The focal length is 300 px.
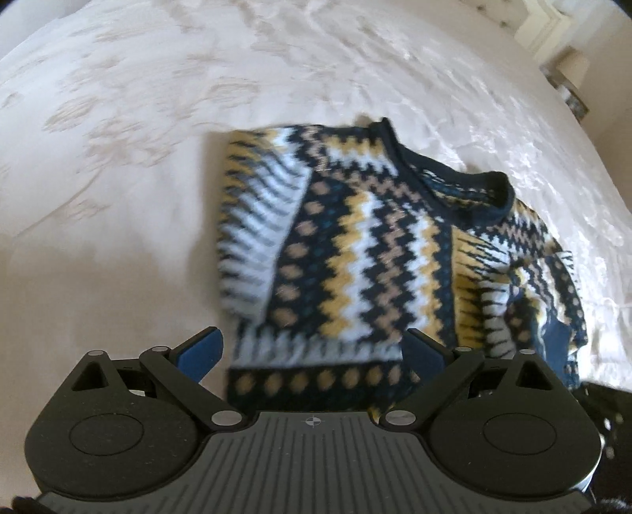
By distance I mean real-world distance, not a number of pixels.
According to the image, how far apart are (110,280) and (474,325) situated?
27.4 centimetres

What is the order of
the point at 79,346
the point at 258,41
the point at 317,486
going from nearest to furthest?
1. the point at 317,486
2. the point at 79,346
3. the point at 258,41

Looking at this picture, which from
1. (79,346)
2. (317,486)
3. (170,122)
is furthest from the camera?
(170,122)

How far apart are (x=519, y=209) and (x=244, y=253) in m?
0.33

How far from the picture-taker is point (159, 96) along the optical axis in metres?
0.22

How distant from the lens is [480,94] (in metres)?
0.44

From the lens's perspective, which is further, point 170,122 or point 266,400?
point 170,122

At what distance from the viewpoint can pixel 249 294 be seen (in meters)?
0.18

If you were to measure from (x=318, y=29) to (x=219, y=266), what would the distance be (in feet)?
1.37

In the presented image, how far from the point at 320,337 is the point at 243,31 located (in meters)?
0.39

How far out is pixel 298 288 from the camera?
18.8 cm

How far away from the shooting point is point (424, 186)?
0.27 metres

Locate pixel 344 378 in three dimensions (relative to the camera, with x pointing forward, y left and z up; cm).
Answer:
(17.6, -2.1, -7.3)

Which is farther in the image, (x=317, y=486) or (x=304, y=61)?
(x=304, y=61)

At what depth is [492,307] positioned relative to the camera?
21.2 centimetres

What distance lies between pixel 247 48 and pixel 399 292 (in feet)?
1.07

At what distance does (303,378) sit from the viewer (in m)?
0.17

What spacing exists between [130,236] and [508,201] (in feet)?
1.24

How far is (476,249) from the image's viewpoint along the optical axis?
0.25 meters

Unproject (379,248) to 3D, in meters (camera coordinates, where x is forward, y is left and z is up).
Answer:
(0.216, -0.051, 0.012)

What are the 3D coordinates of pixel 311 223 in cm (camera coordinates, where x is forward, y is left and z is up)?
(20.8, 0.0, 2.9)

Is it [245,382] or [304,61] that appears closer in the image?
[245,382]

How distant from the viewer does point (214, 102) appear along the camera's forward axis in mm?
232
